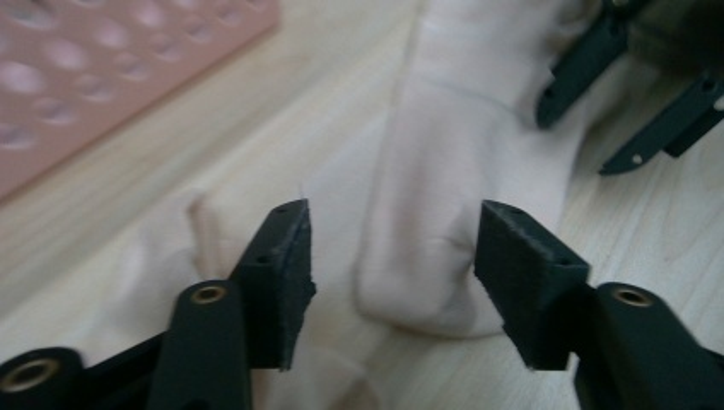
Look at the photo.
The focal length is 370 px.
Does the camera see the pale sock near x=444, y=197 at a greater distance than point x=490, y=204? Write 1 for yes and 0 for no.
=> 1
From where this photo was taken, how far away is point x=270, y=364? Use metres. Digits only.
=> 0.071
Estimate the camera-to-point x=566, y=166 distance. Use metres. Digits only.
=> 0.149
